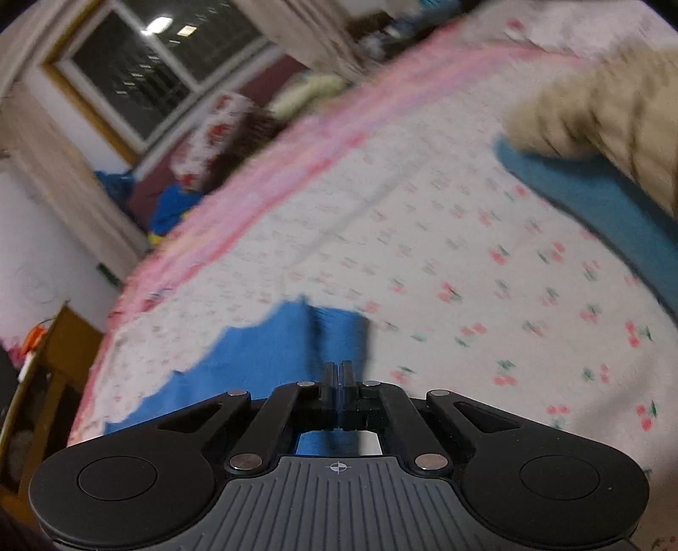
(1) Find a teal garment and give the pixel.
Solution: (x=593, y=191)
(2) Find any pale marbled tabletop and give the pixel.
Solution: pale marbled tabletop not found
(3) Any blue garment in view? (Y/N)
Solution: Y
